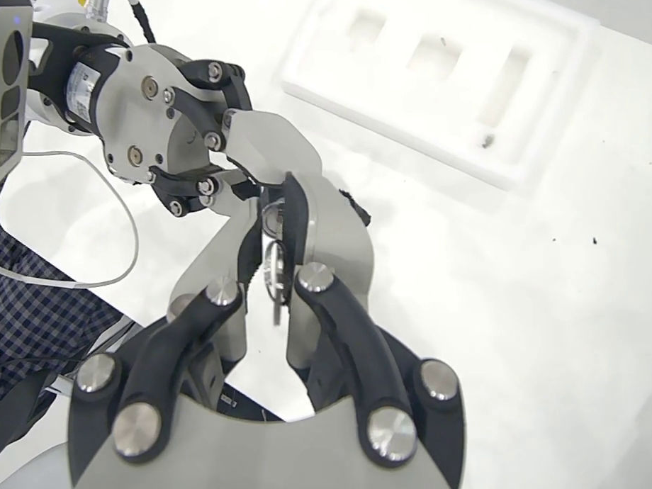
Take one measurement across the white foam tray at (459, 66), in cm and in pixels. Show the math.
Actual span ≈ 32.0 cm
Opposite edges: (315, 0), (564, 111)
Span in pixels = √((564 − 315)² + (111 − 0)²) = 273 px
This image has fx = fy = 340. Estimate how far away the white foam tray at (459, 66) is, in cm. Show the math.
Depth = focal length × actual span / span in pixels = 340 × 32.0 / 273 = 39.9 cm
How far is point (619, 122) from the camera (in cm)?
36.1
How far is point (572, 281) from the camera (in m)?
0.360
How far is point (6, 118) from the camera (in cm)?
12.1
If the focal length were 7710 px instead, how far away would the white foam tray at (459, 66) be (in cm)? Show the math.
Depth = focal length × actual span / span in pixels = 7710 × 32.0 / 273 = 903.7 cm
